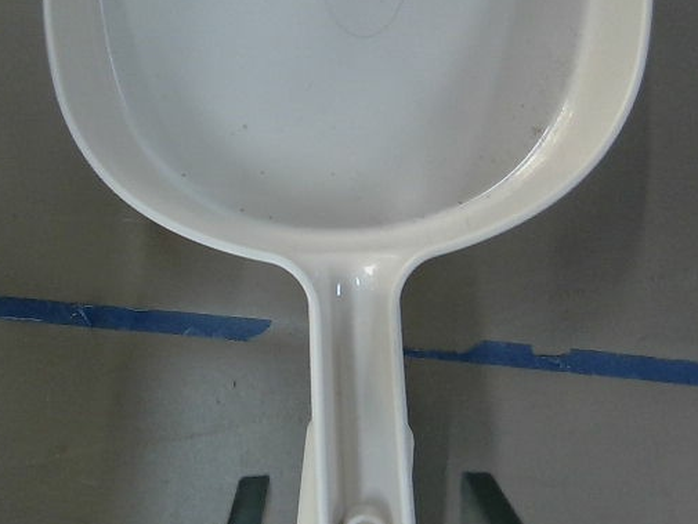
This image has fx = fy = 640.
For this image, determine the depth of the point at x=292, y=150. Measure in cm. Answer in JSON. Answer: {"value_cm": 27}
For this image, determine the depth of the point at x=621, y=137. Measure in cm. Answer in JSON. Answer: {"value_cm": 27}
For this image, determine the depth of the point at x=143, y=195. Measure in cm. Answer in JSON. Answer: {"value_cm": 23}
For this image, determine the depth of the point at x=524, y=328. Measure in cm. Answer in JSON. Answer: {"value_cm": 27}
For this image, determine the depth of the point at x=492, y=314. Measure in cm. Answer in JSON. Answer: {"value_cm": 27}
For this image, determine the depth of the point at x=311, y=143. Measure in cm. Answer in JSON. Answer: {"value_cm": 27}
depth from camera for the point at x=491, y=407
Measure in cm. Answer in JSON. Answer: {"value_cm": 27}
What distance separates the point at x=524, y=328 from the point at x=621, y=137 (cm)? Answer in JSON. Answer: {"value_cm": 9}
